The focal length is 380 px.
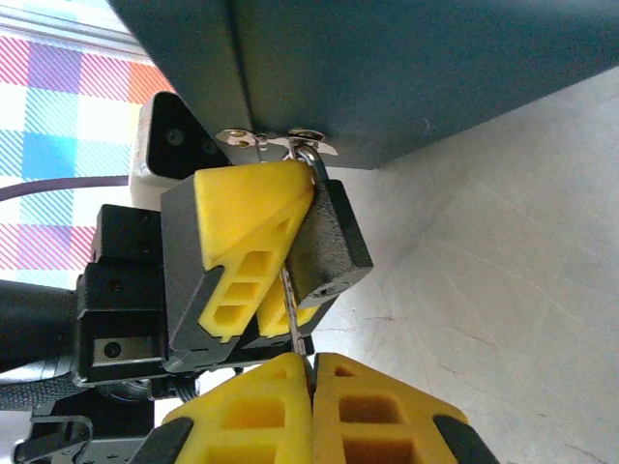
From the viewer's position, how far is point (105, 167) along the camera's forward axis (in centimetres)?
77.1

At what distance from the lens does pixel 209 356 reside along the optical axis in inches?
5.40

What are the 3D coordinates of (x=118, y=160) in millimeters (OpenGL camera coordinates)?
(-386, 150, -781)

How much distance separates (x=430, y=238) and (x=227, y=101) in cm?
10.7

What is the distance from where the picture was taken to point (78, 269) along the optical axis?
747 millimetres

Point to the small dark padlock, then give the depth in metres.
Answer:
(329,242), 0.103 metres

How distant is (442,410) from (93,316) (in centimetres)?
12.6

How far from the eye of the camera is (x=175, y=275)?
12.4 cm

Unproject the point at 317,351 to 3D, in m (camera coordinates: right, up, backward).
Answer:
(0.009, -0.081, -0.261)

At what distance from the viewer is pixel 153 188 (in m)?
0.18

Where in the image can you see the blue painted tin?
[387,77]

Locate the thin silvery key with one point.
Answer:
[293, 327]

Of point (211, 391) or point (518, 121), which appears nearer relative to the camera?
point (211, 391)

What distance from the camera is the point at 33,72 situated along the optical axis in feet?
2.38

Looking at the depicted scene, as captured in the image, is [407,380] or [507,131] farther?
[407,380]

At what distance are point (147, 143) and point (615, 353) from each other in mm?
182

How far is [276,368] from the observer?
0.08 meters

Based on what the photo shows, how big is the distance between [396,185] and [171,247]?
111 mm

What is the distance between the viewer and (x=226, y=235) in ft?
0.35

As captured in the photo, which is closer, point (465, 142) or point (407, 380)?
point (465, 142)
